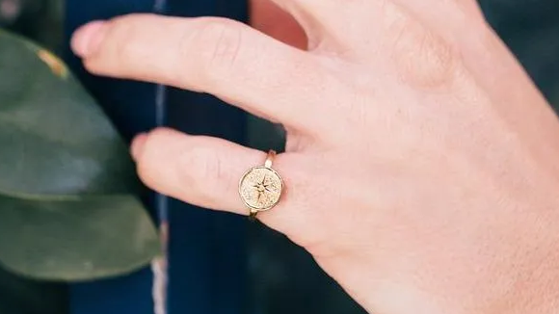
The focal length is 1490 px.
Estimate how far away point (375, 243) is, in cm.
35.1
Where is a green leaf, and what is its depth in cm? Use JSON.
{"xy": [3, 119], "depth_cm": 34.6}
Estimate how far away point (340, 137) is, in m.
0.347
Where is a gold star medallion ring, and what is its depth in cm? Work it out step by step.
Location: (261, 187)
Opposite edges: (252, 217), (273, 152)
Size in the image = sqrt((273 - 252)**2 + (217 - 152)**2) = 68 px
Real size ~ 1.6 cm
Distance from the camera = focal length * real size / size in the image = 1490 * 1.6 / 68 = 35.1 cm
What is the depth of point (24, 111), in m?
0.346
